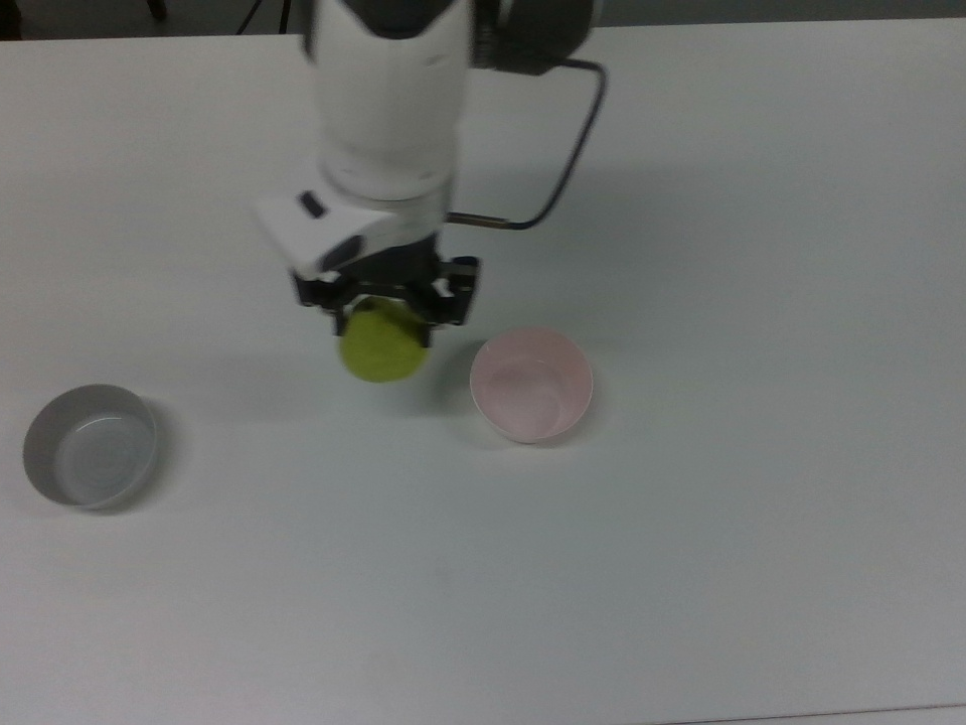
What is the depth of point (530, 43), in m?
0.543
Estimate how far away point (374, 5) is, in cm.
44.0
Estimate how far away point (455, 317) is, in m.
0.703
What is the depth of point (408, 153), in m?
0.508
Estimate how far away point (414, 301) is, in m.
0.680
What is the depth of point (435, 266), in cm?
65.7
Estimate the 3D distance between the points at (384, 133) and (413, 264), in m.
0.142
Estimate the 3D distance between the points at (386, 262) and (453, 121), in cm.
12.8
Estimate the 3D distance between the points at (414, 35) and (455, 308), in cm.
27.5
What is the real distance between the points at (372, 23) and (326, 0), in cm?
2.7
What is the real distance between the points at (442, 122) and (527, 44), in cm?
8.8
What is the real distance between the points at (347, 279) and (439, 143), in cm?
18.4
